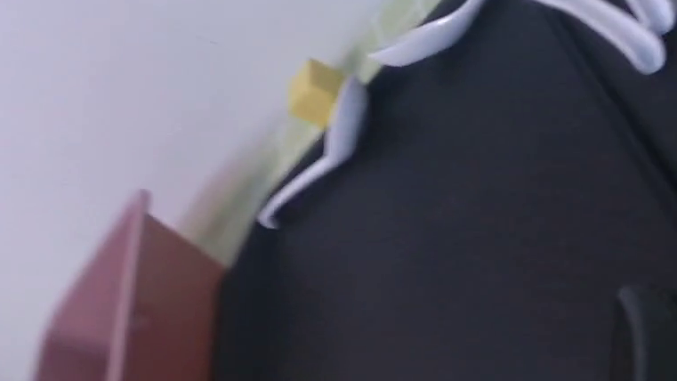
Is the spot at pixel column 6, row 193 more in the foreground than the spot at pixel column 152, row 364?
No.
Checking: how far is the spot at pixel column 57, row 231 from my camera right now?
Approx. 75.4 cm.
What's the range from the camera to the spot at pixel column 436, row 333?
Approx. 40.0 cm.
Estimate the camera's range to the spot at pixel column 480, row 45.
Approx. 44.7 cm.
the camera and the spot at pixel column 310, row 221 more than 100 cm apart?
No.
